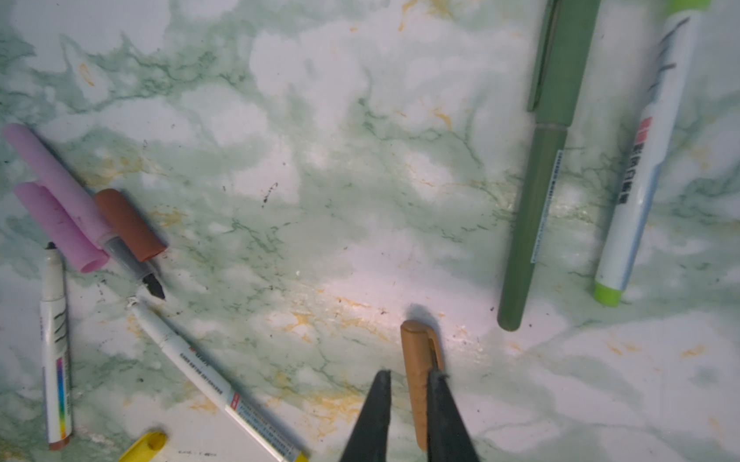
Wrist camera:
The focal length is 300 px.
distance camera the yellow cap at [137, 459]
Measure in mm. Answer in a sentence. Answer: The range from the camera to the yellow cap at [137, 459] is 201 mm.
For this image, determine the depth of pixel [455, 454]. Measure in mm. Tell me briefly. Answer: Pixel [455, 454] appears at a camera distance of 61 mm.
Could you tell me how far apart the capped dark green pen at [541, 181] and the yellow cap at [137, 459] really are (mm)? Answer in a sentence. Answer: Between the capped dark green pen at [541, 181] and the yellow cap at [137, 459], the distance is 267 mm.
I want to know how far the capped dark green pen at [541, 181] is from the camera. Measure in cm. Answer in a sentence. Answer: From the viewpoint of this photo, the capped dark green pen at [541, 181] is 10.5 cm away.
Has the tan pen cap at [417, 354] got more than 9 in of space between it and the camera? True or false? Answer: false
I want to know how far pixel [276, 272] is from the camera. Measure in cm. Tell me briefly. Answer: Pixel [276, 272] lies at roughly 16.0 cm from the camera.
